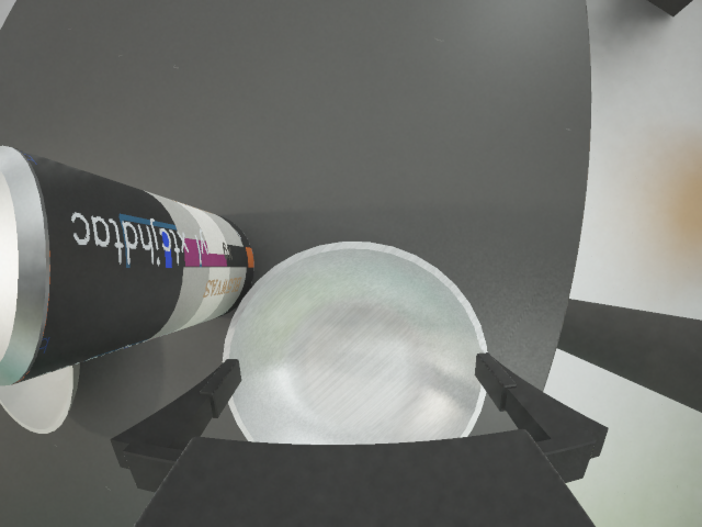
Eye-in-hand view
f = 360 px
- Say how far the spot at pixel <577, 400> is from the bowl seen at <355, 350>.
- about 111.0 centimetres
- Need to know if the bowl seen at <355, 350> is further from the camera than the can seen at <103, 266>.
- yes
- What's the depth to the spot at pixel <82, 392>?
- about 18.4 centimetres
